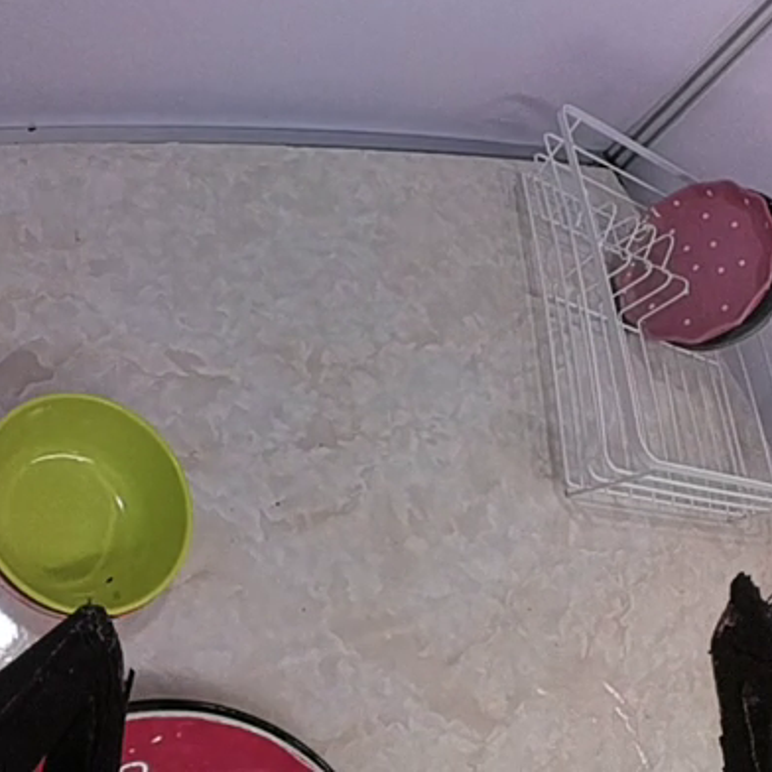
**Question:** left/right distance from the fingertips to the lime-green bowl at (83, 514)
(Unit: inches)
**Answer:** left: 6.8

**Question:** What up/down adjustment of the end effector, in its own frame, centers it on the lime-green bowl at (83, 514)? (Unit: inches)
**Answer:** down: 6.3

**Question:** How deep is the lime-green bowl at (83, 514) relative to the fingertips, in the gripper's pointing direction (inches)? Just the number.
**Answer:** 7.3

